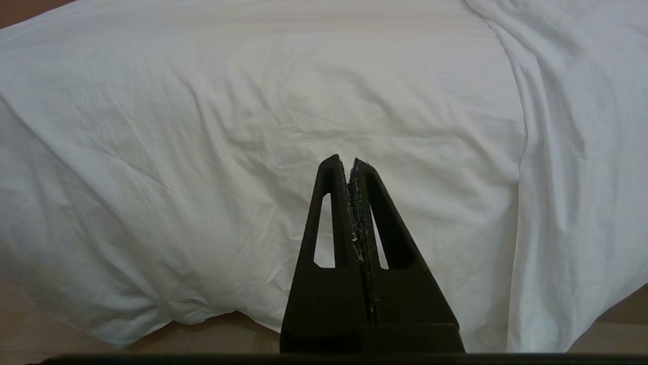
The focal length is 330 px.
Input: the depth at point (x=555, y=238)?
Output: 33.5 centimeters
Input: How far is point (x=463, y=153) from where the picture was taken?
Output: 36.9 centimeters
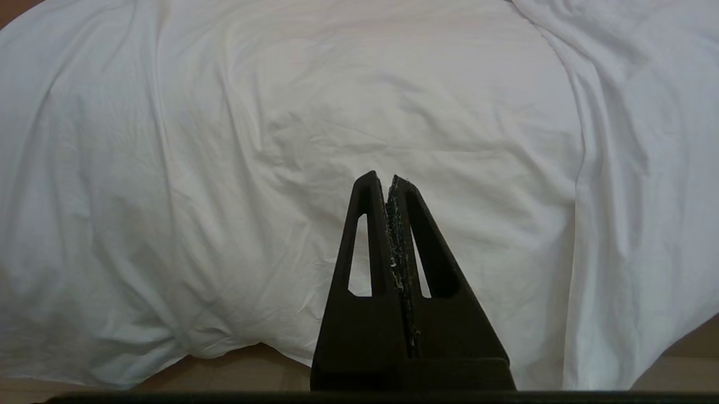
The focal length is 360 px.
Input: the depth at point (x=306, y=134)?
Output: 38.7 centimeters
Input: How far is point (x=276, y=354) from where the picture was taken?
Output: 73.2 centimeters
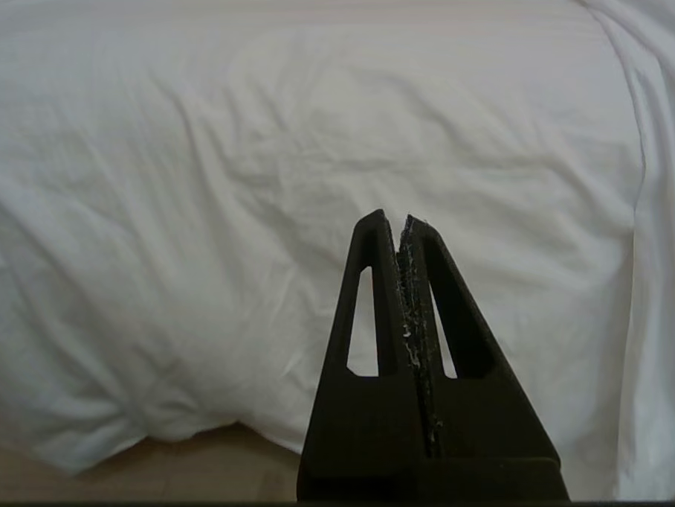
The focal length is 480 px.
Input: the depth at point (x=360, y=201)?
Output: 40.3 centimeters
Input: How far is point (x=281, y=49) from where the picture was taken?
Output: 44.0 centimeters
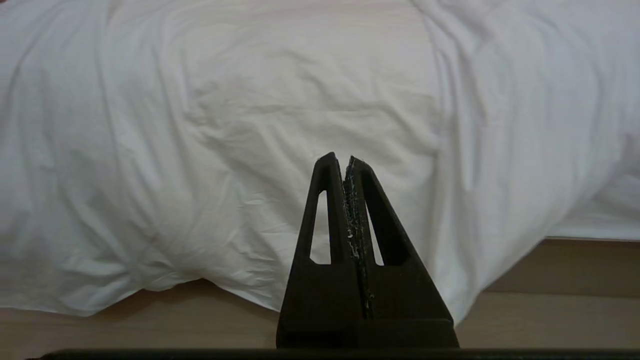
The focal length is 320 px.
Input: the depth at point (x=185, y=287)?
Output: 78.7 centimeters
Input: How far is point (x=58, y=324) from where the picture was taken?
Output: 73.5 centimeters
